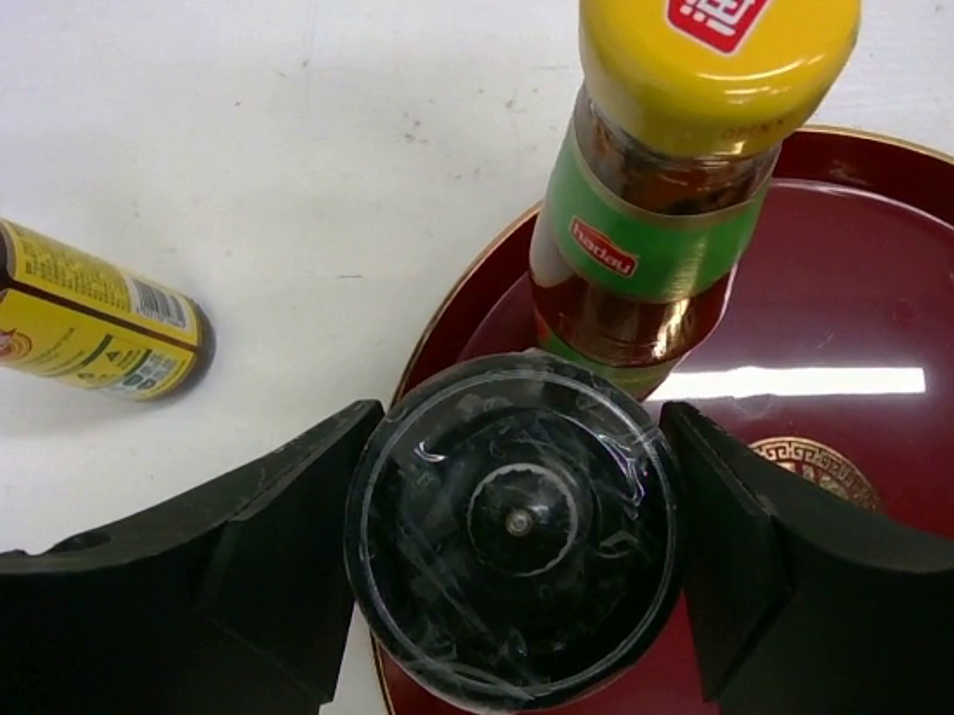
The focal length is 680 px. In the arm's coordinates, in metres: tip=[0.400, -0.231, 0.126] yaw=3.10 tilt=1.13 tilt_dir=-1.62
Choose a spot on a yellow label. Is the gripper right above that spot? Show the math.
Yellow label: pixel (47, 341)
Spot straight below the gripper: (520, 418)
Gap right in the image ≈ -0.133 m
Gap up in the image ≈ 0.025 m
Image right, in the arm's axes = (cos(yaw), sin(yaw)) = (cos(3.10), sin(3.10)) = (-0.999, 0.042)
Image up, in the arm's axes = (-sin(yaw), cos(yaw)) = (-0.042, -0.999)
Move = gap right × image right + gap up × image up = -0.133 × (-0.999, 0.042) + 0.025 × (-0.042, -0.999) = (0.132, -0.031) m
Goal = tip + move = (0.400, -0.231) + (0.132, -0.031) = (0.532, -0.262) m
Length of the move = √(0.132² + (-0.031)²) = 0.136 m
Lined up (within 0.02 m)? 0.136 ≥ 0.02, so no
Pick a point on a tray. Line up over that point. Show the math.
Tray: pixel (908, 349)
Spot straight below the gripper: (520, 418)
Gap right in the image ≈ 0.147 m
Gap up in the image ≈ 0.040 m
Image right, in the arm's axes = (cos(yaw), sin(yaw)) = (cos(3.10), sin(3.10)) = (-0.999, 0.042)
Image up, in the arm's axes = (-sin(yaw), cos(yaw)) = (-0.042, -0.999)
Move = gap right × image right + gap up × image up = 0.147 × (-0.999, 0.042) + 0.040 × (-0.042, -0.999) = (-0.149, -0.034) m
Goal = tip + move = (0.400, -0.231) + (-0.149, -0.034) = (0.251, -0.265) m
Length of the move = √((-0.149)² + (-0.034)²) = 0.153 m
Lined up before moving (within 0.02 m)? 0.153 ≥ 0.02, so no
